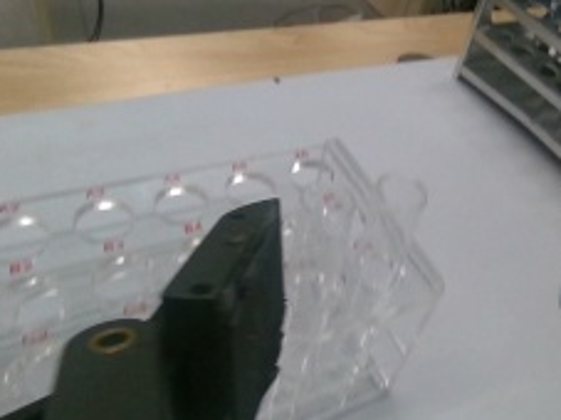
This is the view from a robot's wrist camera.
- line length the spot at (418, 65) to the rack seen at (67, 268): 327 mm
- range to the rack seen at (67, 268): 162 mm
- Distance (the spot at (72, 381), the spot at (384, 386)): 169 mm
